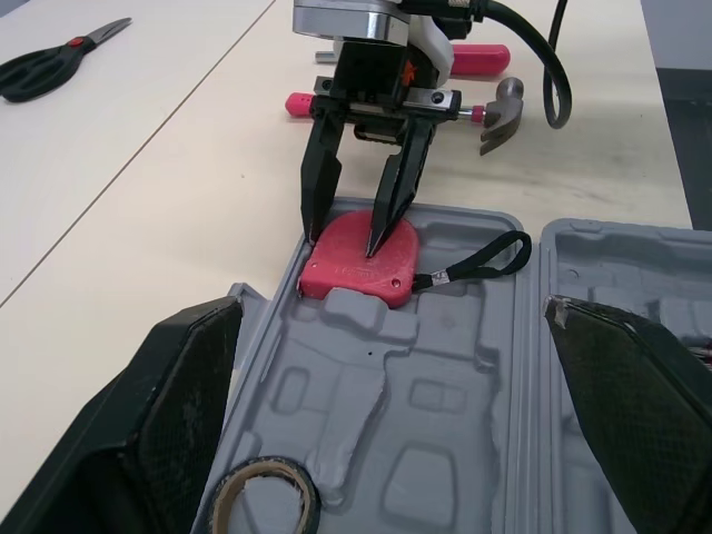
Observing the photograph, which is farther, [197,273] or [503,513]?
[197,273]

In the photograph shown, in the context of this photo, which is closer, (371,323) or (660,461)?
(660,461)

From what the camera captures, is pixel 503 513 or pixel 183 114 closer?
pixel 503 513

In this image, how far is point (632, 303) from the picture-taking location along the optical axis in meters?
0.203

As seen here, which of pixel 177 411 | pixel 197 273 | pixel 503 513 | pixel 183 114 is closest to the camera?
pixel 177 411

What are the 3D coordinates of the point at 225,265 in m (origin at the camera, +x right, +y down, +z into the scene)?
(-0.082, -0.001, 0.269)

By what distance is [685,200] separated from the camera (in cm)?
25.5

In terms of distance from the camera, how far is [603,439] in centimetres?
8.0

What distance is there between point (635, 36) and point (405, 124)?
10.97 inches

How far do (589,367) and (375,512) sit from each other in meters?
0.120

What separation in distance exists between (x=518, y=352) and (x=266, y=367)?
11.5 cm

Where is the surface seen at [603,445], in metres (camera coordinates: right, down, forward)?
(0.045, 0.033, 0.080)

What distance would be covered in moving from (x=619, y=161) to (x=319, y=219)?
7.85 inches

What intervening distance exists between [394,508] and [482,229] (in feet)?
0.482

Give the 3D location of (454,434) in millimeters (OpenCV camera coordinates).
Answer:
(40, 70, 184)

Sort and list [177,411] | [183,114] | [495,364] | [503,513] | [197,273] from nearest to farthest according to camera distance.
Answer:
[177,411] < [503,513] < [495,364] < [197,273] < [183,114]

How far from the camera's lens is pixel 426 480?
17.4cm

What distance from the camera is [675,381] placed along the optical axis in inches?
2.46

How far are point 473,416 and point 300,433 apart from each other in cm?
7.5

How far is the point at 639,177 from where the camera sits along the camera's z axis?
0.272 m

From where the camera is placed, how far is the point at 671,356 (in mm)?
67

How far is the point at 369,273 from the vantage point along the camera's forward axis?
0.224 m

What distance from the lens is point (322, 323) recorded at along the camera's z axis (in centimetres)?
22.1
